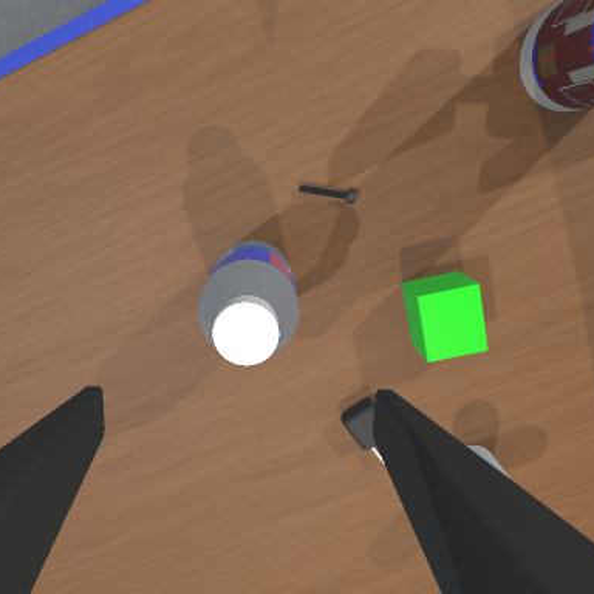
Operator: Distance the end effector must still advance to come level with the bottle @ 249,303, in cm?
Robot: 8.0 cm
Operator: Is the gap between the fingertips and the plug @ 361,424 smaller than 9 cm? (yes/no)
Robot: No
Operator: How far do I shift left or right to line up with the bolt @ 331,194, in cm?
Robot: Right 5.7 cm
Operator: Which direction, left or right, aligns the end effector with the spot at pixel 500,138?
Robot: Right
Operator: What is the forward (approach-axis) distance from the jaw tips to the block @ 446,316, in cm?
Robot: 15.1 cm
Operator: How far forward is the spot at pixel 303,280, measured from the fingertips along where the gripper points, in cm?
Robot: 19.1 cm
